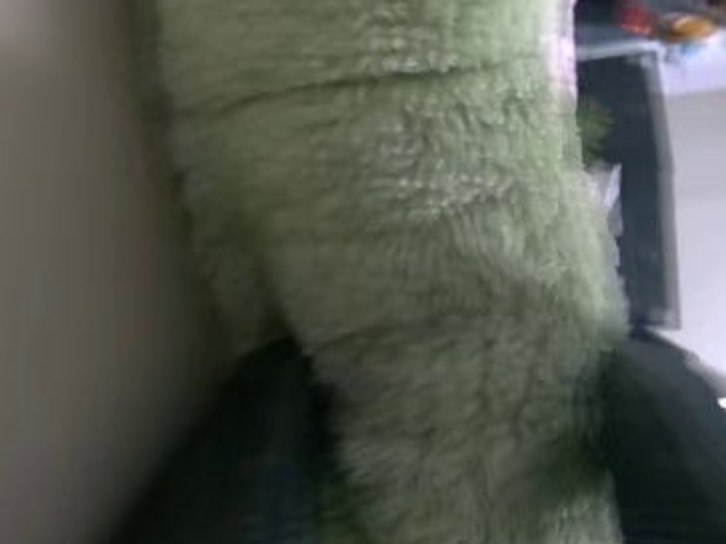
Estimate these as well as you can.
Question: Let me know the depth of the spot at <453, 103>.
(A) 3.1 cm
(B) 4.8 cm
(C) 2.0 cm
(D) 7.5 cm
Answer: (D) 7.5 cm

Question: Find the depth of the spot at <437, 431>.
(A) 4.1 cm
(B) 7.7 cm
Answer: (B) 7.7 cm

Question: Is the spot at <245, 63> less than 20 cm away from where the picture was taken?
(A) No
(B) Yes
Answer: (B) Yes

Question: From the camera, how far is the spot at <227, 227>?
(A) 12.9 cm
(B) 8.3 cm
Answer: (B) 8.3 cm

